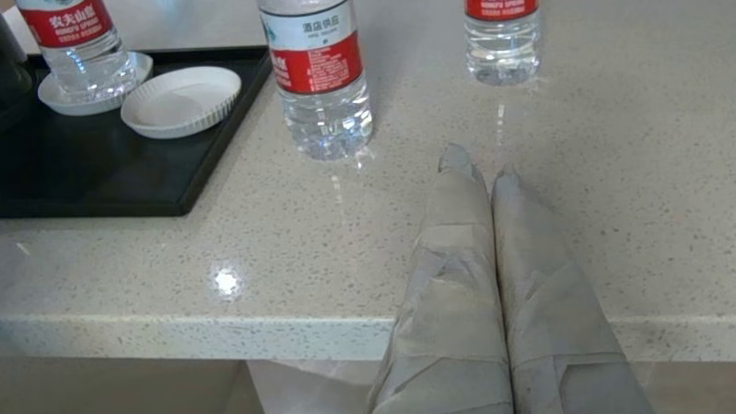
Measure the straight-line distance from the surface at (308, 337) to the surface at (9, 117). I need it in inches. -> About 14.5 in apart.
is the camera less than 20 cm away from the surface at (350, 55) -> no
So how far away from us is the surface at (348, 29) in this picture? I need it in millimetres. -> About 418 mm.
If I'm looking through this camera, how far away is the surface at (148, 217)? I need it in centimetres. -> It's 44.5 cm away.
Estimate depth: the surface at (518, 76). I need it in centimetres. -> The depth is 52.9 cm.
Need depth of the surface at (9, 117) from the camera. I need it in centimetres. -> 55.5 cm or so.
